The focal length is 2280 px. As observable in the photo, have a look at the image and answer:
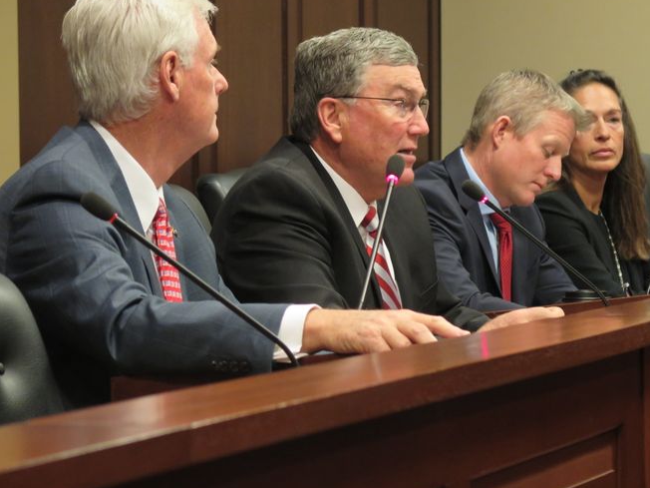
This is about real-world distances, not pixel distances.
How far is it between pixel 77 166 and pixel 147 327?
500 millimetres

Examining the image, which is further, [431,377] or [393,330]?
[393,330]

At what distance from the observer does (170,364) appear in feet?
11.8

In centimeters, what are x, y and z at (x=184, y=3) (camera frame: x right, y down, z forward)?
(-28, -49, 461)

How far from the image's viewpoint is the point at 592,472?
10.9 ft

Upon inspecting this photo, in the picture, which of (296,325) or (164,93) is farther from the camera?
(164,93)

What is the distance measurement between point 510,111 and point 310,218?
6.92ft

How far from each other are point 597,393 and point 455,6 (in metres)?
7.10

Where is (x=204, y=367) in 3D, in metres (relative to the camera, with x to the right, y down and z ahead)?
(-0.19, 0.19, 3.56)

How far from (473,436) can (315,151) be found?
303cm

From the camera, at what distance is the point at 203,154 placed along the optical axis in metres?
7.73

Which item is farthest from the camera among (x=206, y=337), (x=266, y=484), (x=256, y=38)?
(x=256, y=38)

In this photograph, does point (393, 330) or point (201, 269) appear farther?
point (201, 269)

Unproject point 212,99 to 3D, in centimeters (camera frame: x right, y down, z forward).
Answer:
(-23, -30, 472)

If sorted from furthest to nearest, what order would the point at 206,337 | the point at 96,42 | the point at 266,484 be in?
the point at 96,42 > the point at 206,337 > the point at 266,484

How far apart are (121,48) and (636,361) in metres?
1.38

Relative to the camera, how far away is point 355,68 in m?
5.79

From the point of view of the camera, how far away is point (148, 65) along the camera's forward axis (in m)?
4.45

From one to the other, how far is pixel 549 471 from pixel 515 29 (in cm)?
730

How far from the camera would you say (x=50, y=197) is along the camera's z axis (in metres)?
3.86

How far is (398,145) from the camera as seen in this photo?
18.9 ft

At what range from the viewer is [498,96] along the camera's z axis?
23.4 ft

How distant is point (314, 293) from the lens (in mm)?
4791
